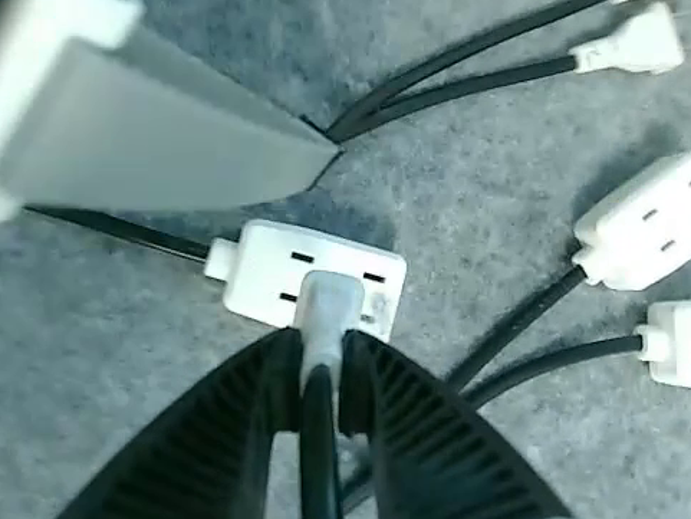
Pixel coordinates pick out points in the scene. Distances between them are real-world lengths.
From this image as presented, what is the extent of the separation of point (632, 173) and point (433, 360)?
0.344ft

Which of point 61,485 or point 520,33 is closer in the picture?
point 61,485

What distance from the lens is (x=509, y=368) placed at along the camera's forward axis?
0.731ft

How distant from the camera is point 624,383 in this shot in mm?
231

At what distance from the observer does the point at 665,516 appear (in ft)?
0.76

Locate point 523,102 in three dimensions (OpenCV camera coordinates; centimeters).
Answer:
(6.5, -5.7, 23.2)

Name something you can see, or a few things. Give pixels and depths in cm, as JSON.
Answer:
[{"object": "plug", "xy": [326, 306], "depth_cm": 14.1}, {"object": "outlet socket", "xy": [272, 272], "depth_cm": 19.3}]

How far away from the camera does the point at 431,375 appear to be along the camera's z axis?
114 mm

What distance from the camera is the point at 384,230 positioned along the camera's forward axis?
0.714 ft

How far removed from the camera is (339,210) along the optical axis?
21.5 centimetres

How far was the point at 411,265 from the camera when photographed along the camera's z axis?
0.717 feet

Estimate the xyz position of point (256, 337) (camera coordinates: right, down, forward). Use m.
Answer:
(-0.028, 0.024, 0.207)

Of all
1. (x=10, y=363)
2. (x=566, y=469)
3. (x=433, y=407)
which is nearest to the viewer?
(x=433, y=407)

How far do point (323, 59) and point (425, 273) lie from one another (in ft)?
0.27

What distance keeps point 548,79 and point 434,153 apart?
54 millimetres

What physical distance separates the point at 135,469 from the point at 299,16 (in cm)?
17.0

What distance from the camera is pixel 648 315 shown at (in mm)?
231

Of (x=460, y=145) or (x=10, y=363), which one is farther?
(x=460, y=145)
